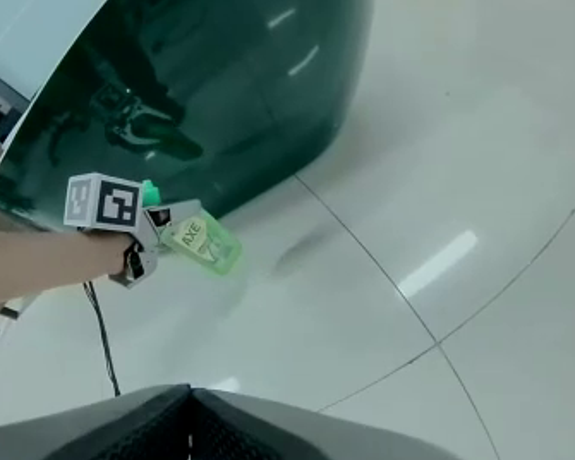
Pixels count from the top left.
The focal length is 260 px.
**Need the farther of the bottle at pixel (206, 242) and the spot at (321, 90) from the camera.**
spot at (321, 90)

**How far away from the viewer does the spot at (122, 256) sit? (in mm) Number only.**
315

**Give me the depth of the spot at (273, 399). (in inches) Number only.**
16.9

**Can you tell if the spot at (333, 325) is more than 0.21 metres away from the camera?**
Yes.

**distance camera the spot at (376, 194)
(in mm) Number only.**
595

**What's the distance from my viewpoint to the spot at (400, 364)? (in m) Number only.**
0.409

